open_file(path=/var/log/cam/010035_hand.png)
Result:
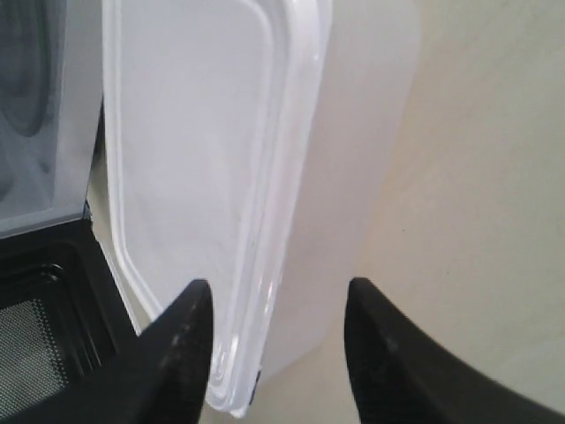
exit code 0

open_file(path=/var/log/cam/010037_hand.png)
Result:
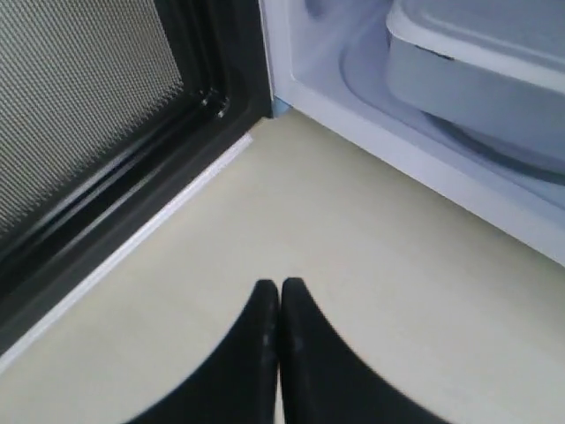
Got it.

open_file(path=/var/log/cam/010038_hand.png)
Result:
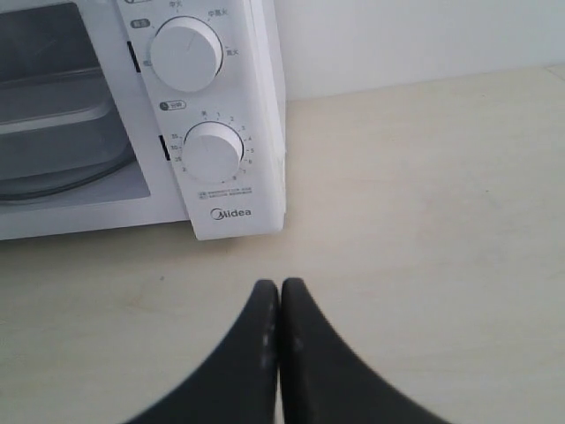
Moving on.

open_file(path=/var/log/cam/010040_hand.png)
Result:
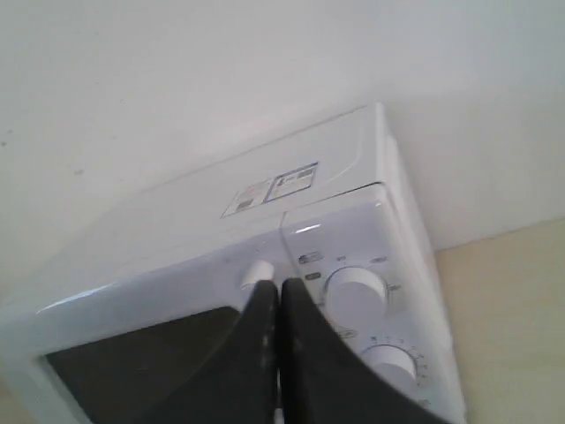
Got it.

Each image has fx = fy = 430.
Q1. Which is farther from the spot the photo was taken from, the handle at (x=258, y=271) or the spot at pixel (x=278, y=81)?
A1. the spot at pixel (x=278, y=81)

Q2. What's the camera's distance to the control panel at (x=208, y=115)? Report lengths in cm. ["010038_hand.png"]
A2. 32.4cm

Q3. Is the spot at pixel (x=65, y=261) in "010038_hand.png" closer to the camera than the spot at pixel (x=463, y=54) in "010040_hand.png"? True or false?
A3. true

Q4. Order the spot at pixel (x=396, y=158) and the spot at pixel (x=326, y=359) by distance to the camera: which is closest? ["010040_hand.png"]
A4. the spot at pixel (x=326, y=359)

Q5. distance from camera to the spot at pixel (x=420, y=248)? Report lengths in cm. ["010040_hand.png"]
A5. 43.1cm

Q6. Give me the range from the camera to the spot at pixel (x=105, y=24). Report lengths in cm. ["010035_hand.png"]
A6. 18.8cm

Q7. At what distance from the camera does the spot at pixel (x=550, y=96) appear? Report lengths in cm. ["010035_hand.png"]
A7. 12.1cm

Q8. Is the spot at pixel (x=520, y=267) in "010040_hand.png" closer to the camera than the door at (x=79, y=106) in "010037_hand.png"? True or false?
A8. false

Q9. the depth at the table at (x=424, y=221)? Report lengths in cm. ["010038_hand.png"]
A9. 40.0cm

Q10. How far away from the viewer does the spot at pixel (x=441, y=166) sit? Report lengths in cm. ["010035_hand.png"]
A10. 15.1cm

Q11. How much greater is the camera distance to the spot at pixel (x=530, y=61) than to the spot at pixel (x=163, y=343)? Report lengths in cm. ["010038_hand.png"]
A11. 31.3cm

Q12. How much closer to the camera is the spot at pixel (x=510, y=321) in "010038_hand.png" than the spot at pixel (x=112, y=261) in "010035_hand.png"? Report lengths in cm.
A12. 14.2cm

